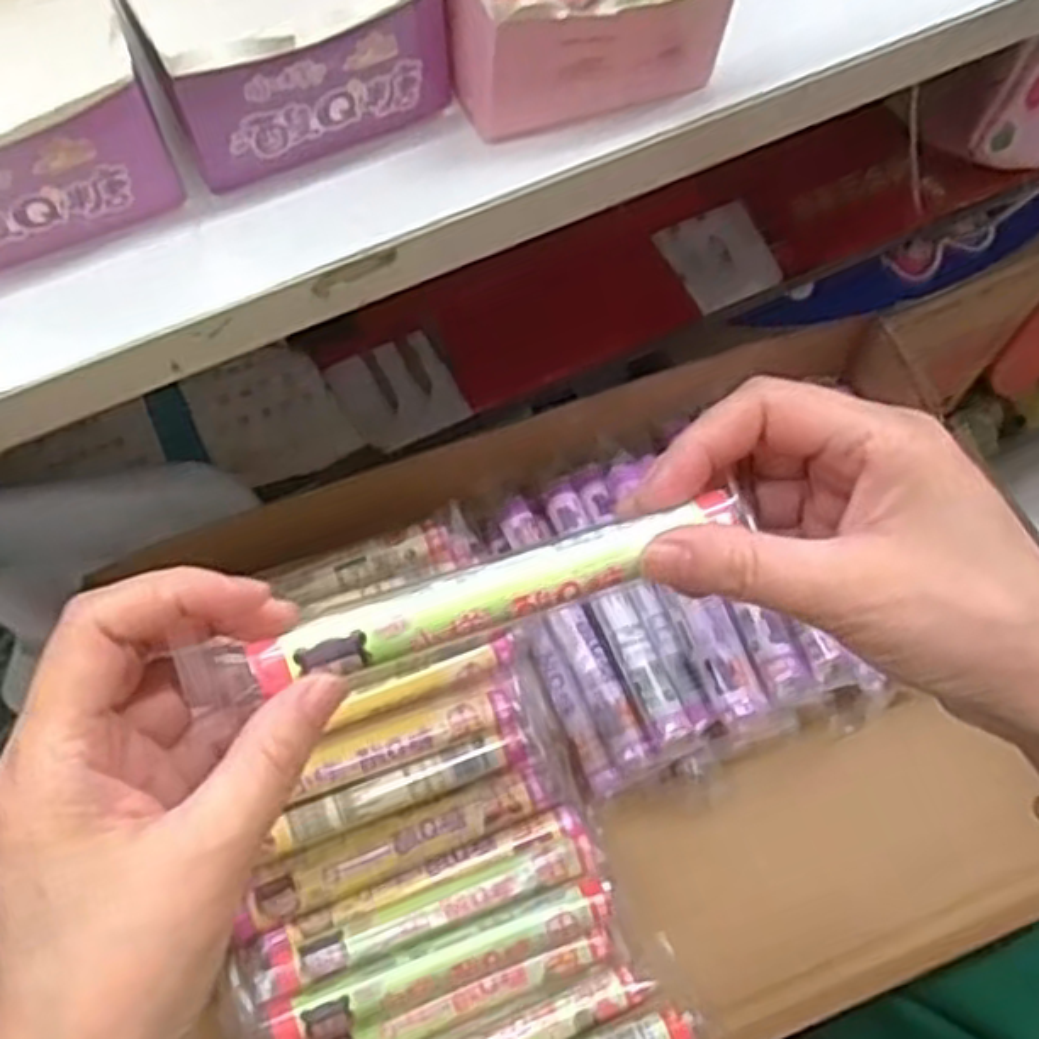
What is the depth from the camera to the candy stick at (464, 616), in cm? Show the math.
Edges: (184, 691), (755, 519)
True size across the view ≈ 16.7 cm
Size in pixels = sqrt((755 - 184)^2 + (691 - 519)^2) = 596 px
Focal length ≈ 1080 px
Depth = focal length * true size / size in pixels = 1080 * 16.7 / 596 = 30.3 cm
